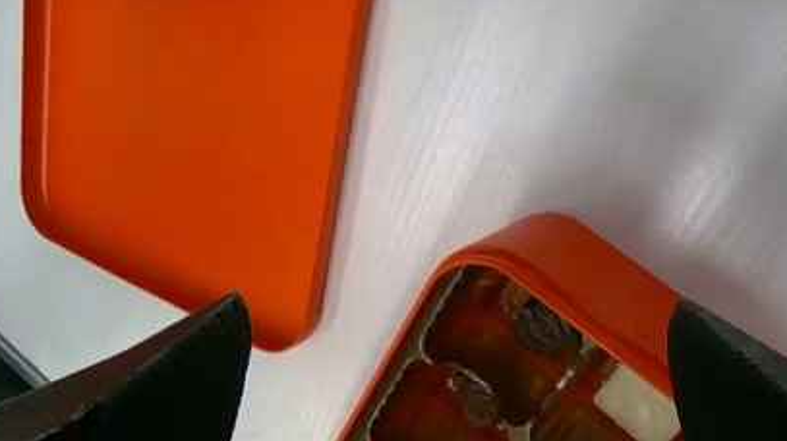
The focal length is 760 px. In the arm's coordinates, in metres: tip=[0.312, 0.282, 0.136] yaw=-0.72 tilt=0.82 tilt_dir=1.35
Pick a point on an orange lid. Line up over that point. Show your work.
Orange lid: pixel (200, 14)
Going straight down, the gripper lands at: (625, 225)
Offset right in the picture ~ -0.184 m
Offset up in the picture ~ 0.076 m
Picture right, in the arm's axes = (cos(yaw), sin(yaw)) = (cos(-0.72), sin(-0.72)) = (0.752, -0.659)
Picture up, in the arm's axes = (-sin(yaw), cos(yaw)) = (0.659, 0.752)
Move = offset right * picture right + offset up * picture up = -0.184 * (0.752, -0.659) + 0.076 * (0.659, 0.752) = (-0.088, 0.178) m
New position = tip + move = (0.312, 0.282) + (-0.088, 0.178) = (0.224, 0.460) m
Length of the move = sqrt((-0.088)**2 + 0.178**2) = 0.199 m
Lined up to begin with (within 0.02 m)? 0.199 >= 0.02, so no
